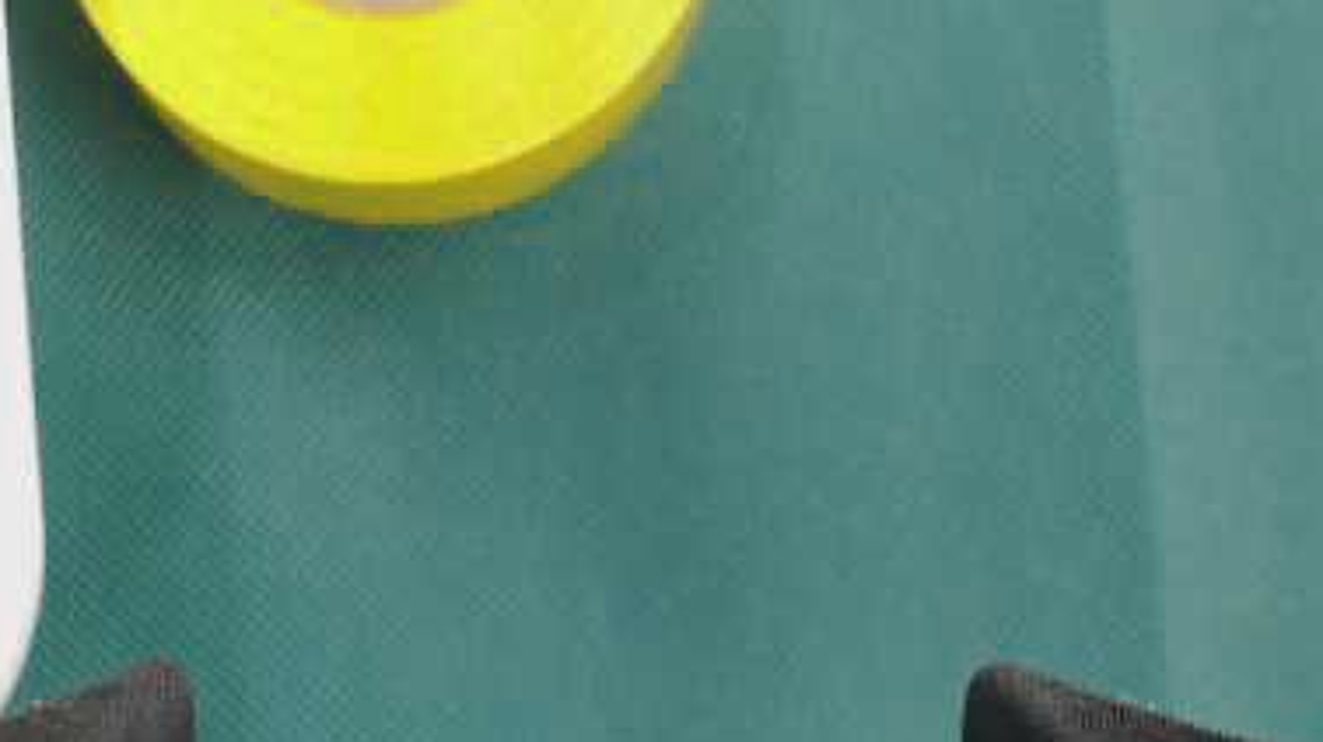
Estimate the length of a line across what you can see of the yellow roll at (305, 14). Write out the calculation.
Physical size ~ 6.5 cm
Opposite edges: (85, 14), (694, 14)
Apparent size = 694 - 85 = 609 px
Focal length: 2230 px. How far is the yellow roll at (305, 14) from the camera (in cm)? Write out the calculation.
Depth = focal length * physical size / apparent size = 2230 * 6.5 / 609 = 23.8 cm
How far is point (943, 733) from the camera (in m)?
0.25
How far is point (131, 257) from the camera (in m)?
0.26
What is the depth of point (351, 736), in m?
0.25
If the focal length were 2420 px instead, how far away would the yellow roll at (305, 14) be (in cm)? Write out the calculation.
Depth = focal length * physical size / apparent size = 2420 * 6.5 / 609 = 25.8 cm
